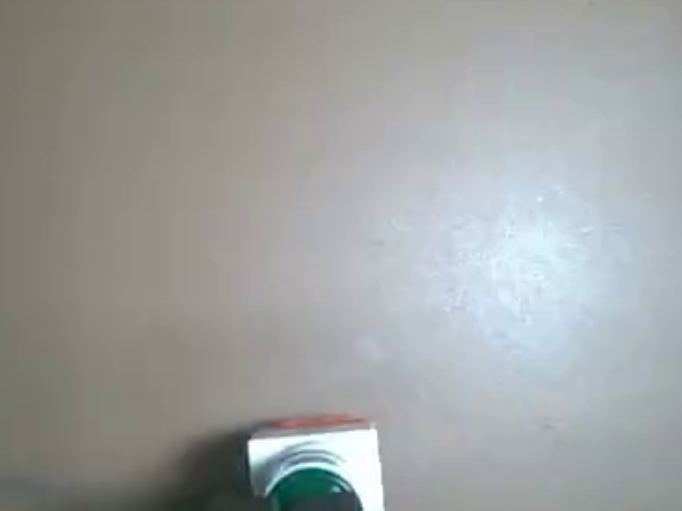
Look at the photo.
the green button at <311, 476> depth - 18 centimeters
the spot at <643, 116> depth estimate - 25 centimeters
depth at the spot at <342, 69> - 25 centimeters
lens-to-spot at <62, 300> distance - 24 centimeters
